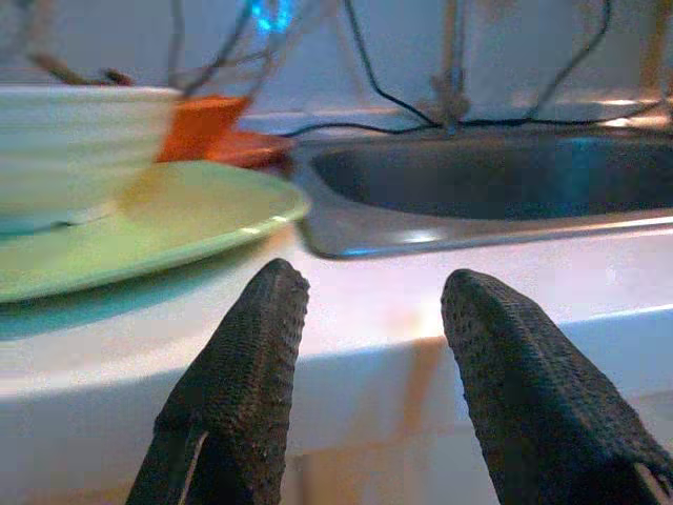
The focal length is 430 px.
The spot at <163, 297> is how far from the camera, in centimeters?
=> about 15.7 cm
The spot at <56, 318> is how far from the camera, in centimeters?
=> about 14.3 cm
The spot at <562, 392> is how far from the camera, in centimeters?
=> about 6.1 cm
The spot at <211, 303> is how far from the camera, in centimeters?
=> about 15.4 cm
